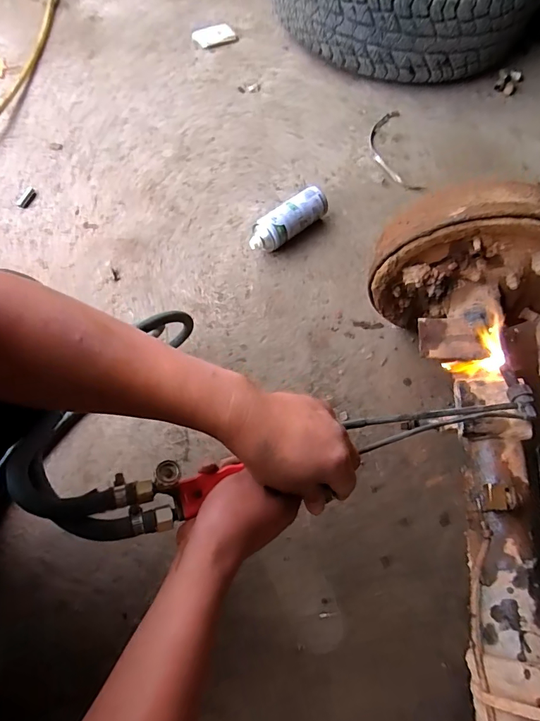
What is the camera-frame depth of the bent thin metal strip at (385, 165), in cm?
100.6
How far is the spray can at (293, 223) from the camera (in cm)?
86.2
